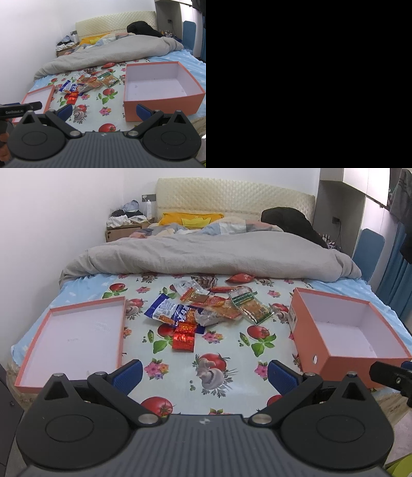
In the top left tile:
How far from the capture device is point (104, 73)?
0.676 meters

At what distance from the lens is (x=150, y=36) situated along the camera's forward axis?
96.8 centimetres

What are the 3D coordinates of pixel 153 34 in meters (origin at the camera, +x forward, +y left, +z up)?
(1.070, -0.661, 0.649)

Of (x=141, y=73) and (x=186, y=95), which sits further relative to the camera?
(x=141, y=73)

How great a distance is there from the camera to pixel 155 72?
20.76 inches

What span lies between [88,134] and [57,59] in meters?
1.091

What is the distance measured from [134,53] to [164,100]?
621 millimetres

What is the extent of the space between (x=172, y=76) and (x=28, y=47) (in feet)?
5.879

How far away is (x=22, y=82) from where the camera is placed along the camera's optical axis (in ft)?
3.438

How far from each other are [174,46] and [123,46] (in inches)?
22.18

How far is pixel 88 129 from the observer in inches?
14.98

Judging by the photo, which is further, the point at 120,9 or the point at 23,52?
the point at 120,9

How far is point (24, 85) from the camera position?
42.82 inches

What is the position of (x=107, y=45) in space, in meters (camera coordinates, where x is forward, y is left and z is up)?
(1.069, -0.052, 0.438)

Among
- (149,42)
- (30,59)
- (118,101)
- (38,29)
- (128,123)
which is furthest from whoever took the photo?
(38,29)

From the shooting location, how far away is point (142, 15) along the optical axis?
1579mm

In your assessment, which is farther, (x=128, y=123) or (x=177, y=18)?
(x=177, y=18)

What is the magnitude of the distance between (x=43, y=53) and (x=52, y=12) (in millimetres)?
1094

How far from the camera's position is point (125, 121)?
1.237 feet

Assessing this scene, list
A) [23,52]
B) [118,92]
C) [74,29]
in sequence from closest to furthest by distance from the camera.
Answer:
[118,92] → [23,52] → [74,29]

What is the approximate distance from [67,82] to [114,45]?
653mm

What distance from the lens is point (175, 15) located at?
121.9 centimetres

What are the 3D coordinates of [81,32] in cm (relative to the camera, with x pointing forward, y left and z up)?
(198.0, 49.1, 113.8)
